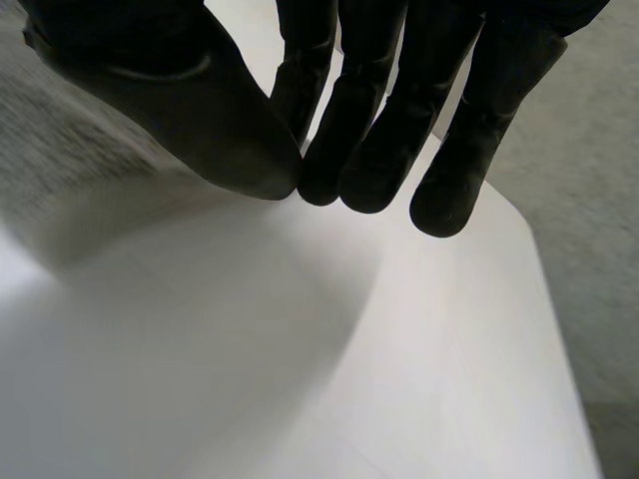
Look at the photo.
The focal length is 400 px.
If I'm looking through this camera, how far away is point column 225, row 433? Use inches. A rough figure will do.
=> Point column 225, row 433 sits 5 inches from the camera.
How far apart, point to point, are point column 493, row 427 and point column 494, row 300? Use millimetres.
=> Measured point to point, point column 493, row 427 and point column 494, row 300 are 121 millimetres apart.
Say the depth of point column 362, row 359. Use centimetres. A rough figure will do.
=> Measured from the camera, point column 362, row 359 is 18 centimetres away.
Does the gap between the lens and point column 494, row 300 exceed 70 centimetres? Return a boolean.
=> false
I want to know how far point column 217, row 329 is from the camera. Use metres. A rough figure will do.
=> Point column 217, row 329 is at a depth of 0.15 metres.
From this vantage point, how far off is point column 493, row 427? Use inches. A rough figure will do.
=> The estimated depth of point column 493, row 427 from the camera is 9 inches.
